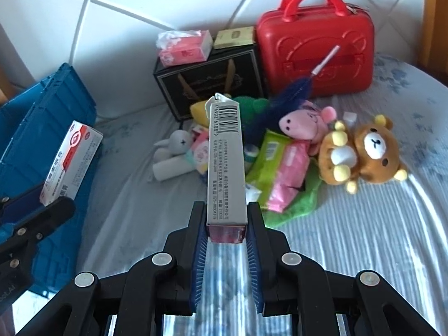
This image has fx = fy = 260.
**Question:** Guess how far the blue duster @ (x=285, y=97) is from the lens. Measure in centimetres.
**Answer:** 53.4

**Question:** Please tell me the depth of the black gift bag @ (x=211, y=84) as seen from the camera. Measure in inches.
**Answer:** 26.4

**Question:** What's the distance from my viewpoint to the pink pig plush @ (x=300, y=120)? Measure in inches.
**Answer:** 18.6

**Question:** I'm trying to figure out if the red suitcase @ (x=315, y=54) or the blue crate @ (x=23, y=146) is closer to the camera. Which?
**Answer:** blue crate

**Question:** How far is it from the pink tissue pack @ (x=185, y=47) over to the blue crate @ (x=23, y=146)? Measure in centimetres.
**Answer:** 42.9

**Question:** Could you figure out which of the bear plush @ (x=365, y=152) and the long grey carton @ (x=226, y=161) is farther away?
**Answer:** bear plush

